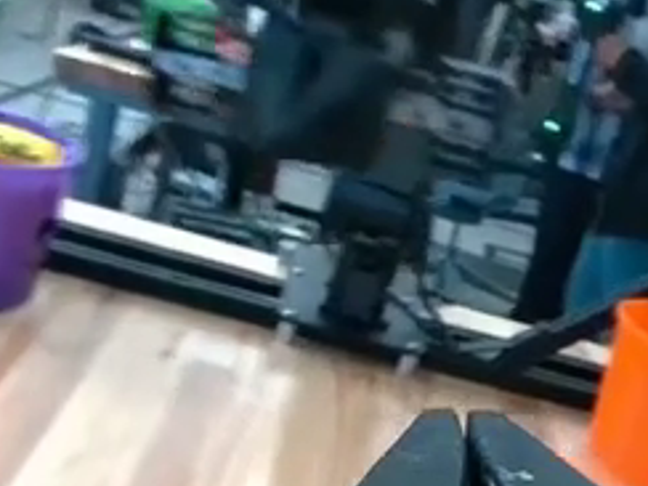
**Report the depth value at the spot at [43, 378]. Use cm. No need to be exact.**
57 cm

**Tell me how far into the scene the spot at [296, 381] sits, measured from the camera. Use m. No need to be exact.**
0.66 m

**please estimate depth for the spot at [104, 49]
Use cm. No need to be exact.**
183 cm

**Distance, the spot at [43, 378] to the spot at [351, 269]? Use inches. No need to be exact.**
11 in

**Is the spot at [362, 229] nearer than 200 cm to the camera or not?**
Yes

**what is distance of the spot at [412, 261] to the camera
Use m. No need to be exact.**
0.73 m

